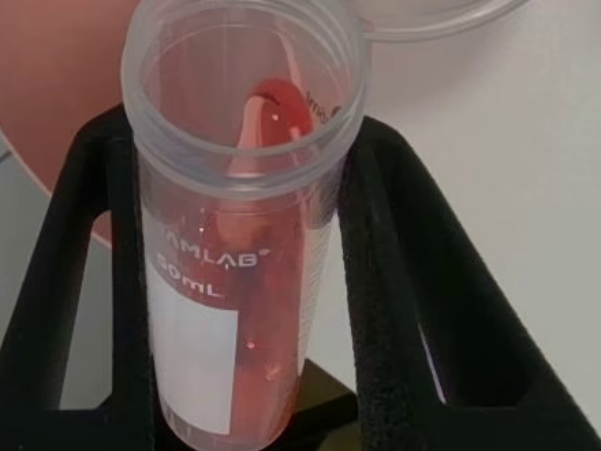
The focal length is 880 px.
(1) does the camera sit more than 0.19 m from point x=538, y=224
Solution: yep
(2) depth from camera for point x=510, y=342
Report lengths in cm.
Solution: 9 cm
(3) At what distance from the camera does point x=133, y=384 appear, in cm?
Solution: 8 cm
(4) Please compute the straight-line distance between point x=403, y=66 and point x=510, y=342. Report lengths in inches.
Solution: 8 in
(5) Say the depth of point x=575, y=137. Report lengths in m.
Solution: 0.26 m
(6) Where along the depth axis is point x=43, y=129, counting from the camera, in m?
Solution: 0.31 m
